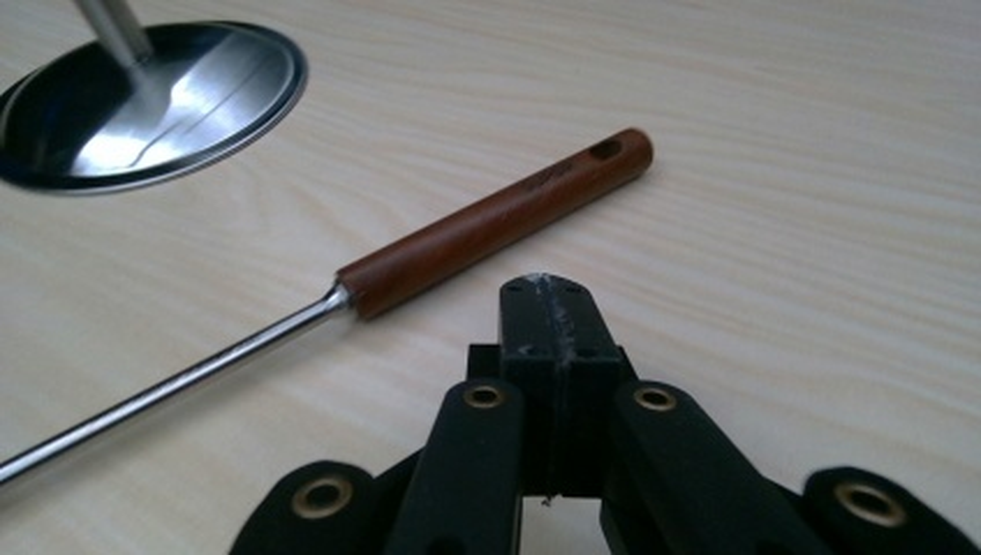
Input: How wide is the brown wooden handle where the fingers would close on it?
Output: 1.7 centimeters
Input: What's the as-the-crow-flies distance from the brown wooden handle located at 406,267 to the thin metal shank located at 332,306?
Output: 2.5 centimeters
